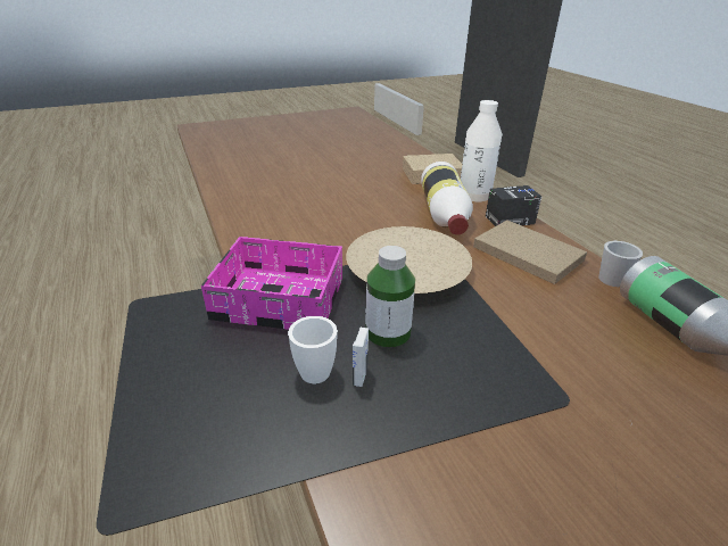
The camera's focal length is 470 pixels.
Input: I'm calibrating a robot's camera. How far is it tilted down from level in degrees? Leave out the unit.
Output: 34
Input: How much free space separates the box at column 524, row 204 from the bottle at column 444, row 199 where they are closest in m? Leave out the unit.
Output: 0.04
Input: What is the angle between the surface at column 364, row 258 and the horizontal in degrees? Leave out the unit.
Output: 24
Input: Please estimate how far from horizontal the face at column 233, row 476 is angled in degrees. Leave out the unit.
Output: 0
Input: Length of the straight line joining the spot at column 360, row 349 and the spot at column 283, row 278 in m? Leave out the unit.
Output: 0.23
